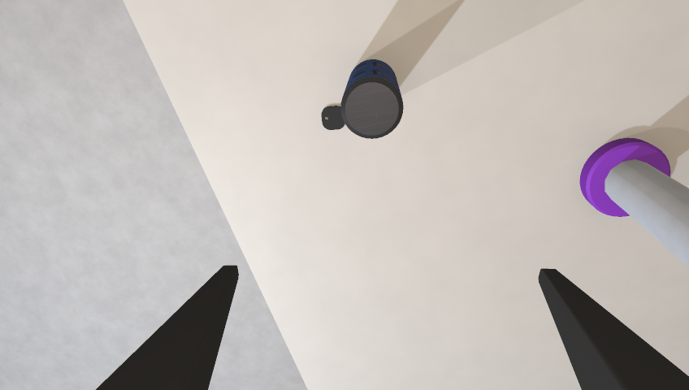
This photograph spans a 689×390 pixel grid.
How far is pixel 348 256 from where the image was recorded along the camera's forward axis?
59.5 centimetres

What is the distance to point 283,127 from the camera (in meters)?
0.534

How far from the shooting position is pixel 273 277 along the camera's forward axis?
61.5cm

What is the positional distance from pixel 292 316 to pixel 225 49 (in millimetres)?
359

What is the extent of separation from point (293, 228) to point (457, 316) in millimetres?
252

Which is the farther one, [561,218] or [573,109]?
[561,218]

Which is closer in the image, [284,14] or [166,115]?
[284,14]

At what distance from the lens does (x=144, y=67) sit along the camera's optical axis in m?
1.134

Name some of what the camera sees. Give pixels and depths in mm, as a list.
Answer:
- can [372, 100]: 382 mm
- key [332, 118]: 522 mm

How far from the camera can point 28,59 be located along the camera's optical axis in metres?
1.144

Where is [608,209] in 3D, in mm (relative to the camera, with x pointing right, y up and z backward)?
(303, -16, -527)

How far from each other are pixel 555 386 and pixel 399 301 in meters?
0.266

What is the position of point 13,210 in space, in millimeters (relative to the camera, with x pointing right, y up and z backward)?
(-949, -43, -1314)

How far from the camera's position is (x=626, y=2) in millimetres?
462

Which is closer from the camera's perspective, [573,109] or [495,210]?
[573,109]

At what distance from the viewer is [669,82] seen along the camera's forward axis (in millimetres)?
489

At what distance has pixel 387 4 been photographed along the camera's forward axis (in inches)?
18.74

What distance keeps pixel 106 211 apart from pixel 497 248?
1126 mm
